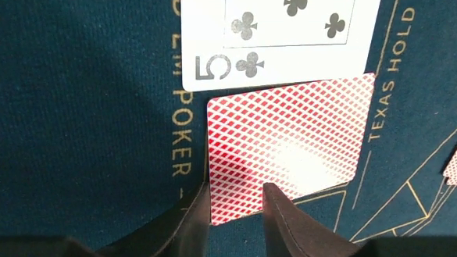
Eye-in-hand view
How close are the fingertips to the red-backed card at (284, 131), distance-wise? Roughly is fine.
3 cm away.
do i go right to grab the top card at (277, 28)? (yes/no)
yes
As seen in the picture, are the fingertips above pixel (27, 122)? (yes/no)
No.
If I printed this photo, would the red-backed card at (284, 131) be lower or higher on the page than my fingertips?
In the photo, the red-backed card at (284, 131) appears higher than the fingertips.
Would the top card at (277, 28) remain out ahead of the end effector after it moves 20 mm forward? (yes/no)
yes
